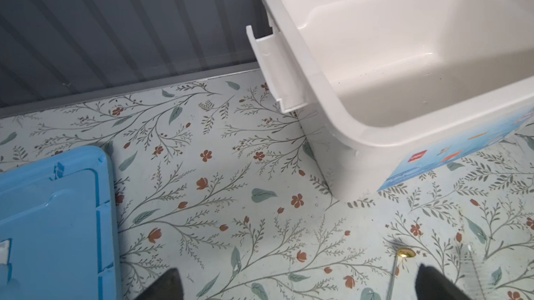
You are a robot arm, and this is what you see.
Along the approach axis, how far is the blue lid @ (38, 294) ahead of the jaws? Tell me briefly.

Roughly 9.8 cm ahead of the tips.

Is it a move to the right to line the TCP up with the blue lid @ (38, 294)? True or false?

False.

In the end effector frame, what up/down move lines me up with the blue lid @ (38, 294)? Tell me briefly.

A correction of 15.3 cm down.

